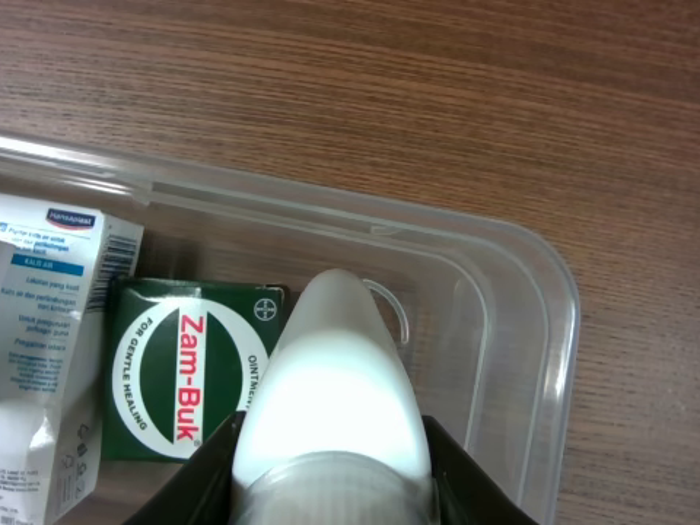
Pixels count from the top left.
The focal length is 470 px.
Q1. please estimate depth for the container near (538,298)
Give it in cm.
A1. 18.8 cm

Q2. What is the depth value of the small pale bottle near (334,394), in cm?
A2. 7.1 cm

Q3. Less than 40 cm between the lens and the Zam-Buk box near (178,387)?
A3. yep

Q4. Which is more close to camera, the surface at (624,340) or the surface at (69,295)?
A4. the surface at (69,295)

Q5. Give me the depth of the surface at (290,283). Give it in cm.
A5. 19.7 cm

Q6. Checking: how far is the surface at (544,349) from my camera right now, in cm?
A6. 18.9 cm

